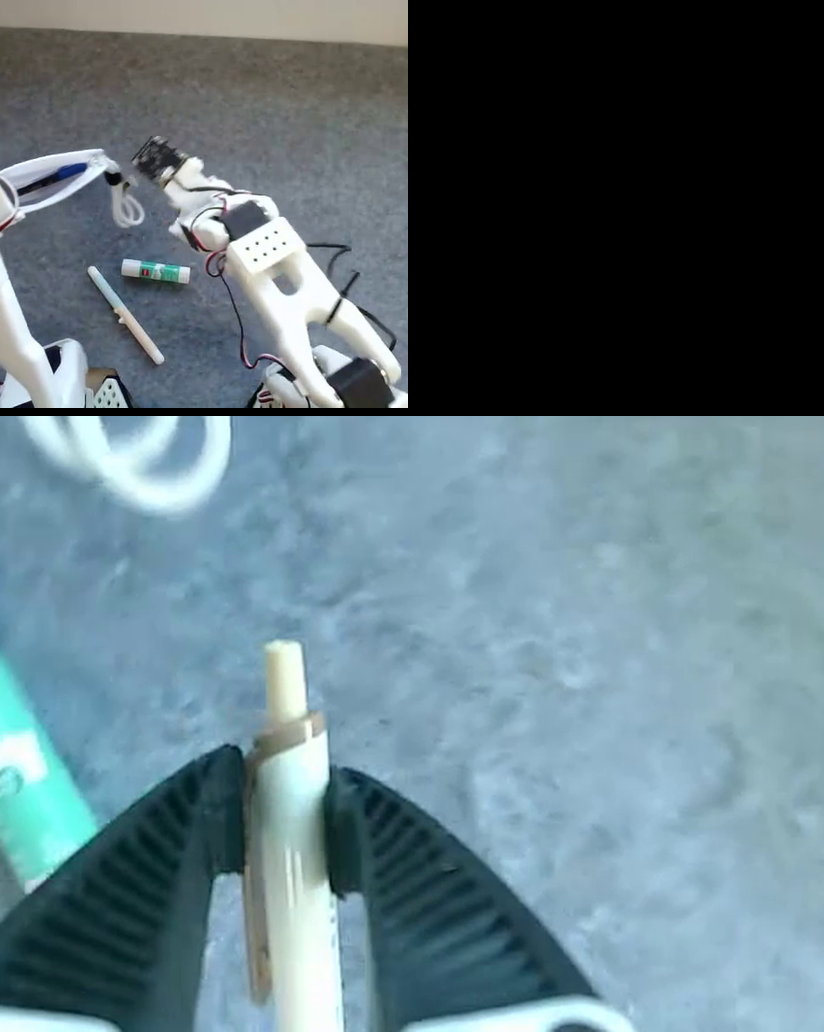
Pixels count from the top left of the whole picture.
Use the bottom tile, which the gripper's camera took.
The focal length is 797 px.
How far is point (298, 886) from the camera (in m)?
0.125
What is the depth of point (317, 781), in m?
0.125
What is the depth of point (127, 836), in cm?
10.6
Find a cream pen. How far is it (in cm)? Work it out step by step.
Position in the image: (295, 864)
Opposite edges: (246, 848), (324, 844)
Span in pixels = √((324 - 246)² + (848 - 844)²) = 78 px
Real span ≈ 1.2 cm
Depth = focal length × real span / span in pixels = 797 × 1.2 / 78 = 12.3 cm
